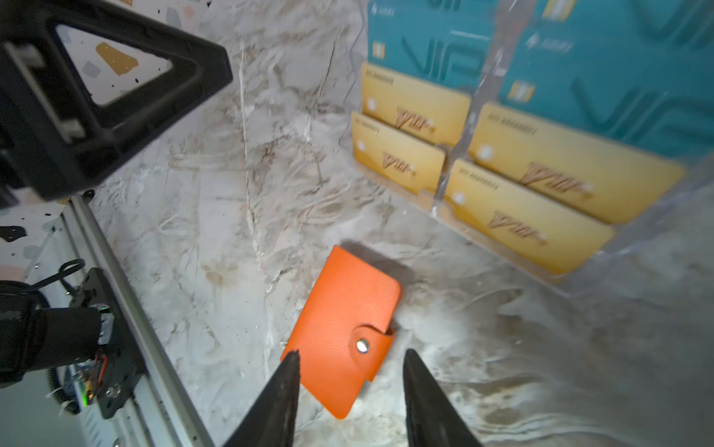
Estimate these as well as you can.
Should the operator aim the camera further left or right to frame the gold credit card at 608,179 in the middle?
right
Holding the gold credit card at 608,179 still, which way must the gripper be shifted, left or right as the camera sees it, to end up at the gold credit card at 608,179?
right
